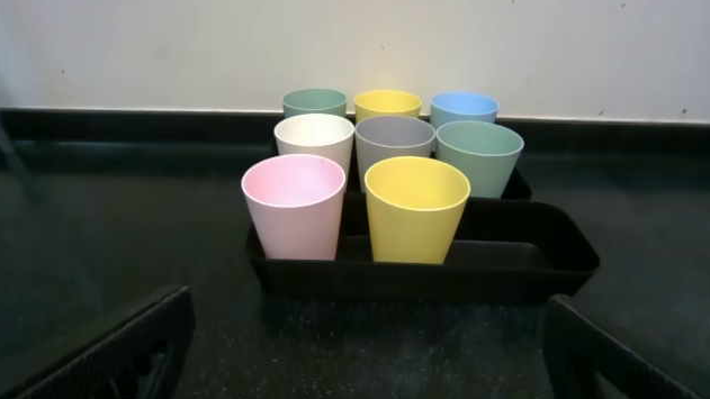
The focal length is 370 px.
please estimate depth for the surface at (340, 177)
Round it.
28 cm
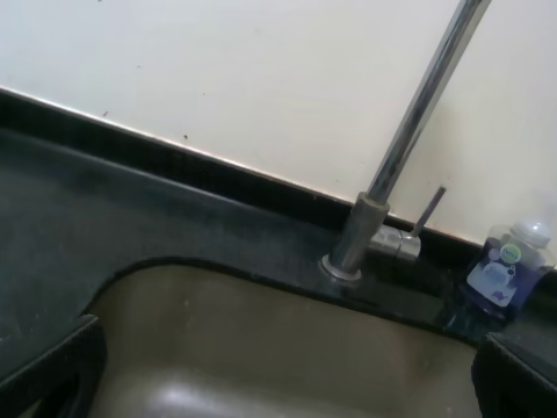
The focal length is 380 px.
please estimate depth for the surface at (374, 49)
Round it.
42 cm
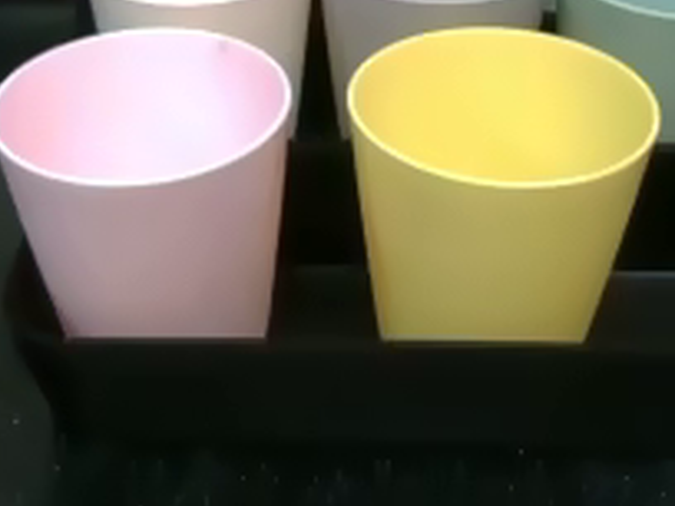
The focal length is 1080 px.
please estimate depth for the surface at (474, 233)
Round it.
25 cm
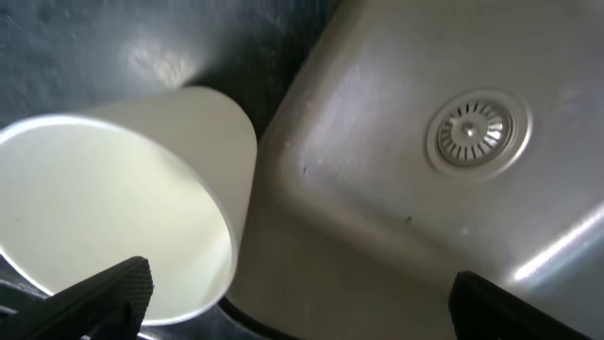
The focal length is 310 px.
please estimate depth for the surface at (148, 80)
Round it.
16 cm
